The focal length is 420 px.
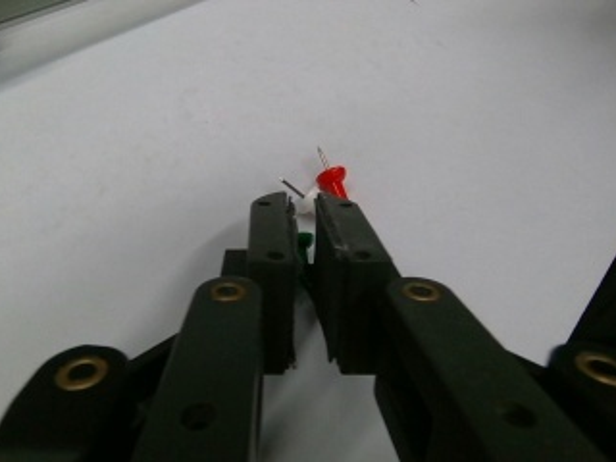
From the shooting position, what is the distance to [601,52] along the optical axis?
0.675 ft

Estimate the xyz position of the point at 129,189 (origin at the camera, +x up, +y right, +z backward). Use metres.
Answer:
(0.012, -0.050, -0.112)

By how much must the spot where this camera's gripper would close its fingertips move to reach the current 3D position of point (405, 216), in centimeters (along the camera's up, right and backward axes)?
(0.0, 3.3, -2.3)

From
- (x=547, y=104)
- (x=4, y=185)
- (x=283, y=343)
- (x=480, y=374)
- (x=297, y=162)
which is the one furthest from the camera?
(x=547, y=104)

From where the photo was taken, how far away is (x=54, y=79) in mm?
125

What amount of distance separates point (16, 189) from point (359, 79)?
0.118 m

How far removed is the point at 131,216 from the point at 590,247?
0.472 ft

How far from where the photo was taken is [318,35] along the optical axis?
165mm

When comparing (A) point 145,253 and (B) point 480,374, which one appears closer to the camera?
(B) point 480,374

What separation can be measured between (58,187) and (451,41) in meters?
0.164

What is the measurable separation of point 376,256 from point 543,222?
93 millimetres

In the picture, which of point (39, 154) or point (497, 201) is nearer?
point (39, 154)

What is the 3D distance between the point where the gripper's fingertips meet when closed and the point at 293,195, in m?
0.017

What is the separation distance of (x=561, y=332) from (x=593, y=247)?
0.122ft

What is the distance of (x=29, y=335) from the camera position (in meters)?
0.089

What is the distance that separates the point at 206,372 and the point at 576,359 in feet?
0.176

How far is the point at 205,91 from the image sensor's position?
0.136 m

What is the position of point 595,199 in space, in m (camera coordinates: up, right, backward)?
(0.011, 0.102, -0.156)

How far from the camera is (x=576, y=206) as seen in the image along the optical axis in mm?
152

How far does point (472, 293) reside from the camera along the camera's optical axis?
0.124 meters

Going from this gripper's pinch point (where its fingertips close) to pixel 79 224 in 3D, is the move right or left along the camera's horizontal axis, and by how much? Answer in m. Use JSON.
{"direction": "left", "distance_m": 0.055}

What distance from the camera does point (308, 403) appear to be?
9.8cm

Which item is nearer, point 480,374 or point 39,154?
point 480,374

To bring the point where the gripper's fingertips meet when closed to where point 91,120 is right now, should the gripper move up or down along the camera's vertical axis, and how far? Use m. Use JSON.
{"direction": "up", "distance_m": 0.029}

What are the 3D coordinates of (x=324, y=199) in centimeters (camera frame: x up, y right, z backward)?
(0.8, 0.4, -10.0)

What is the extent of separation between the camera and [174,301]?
0.101 m

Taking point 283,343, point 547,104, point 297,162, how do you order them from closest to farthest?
1. point 283,343
2. point 297,162
3. point 547,104
